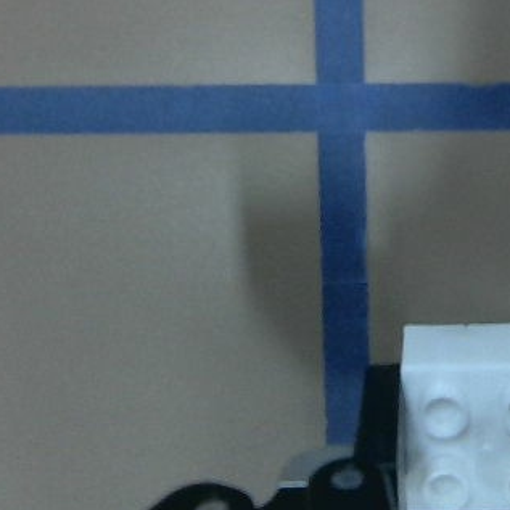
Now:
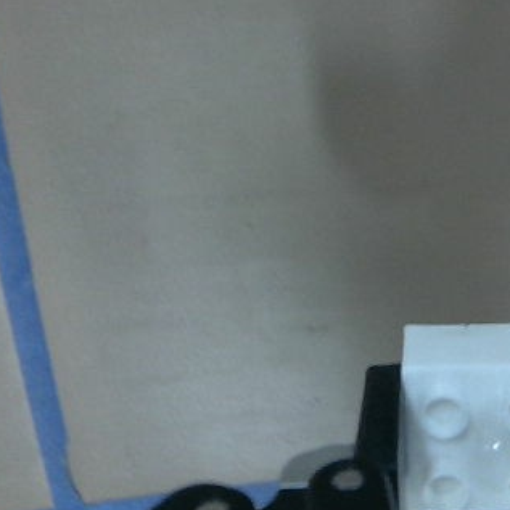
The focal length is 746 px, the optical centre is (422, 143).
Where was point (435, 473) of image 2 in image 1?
moved
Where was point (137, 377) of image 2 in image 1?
out of view
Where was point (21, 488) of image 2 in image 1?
out of view
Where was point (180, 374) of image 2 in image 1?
out of view
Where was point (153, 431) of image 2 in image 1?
out of view
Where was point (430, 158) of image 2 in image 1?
out of view
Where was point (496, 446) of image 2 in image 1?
moved
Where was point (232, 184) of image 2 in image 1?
out of view
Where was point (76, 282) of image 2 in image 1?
out of view
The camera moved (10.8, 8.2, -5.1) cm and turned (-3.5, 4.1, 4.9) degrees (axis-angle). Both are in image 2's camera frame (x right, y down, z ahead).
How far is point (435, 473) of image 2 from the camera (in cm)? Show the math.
In image 1: it moved, so can't triangulate
Depth: about 14.9 cm
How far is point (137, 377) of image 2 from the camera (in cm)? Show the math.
In image 1: out of view, so can't triangulate
Depth: about 25.4 cm
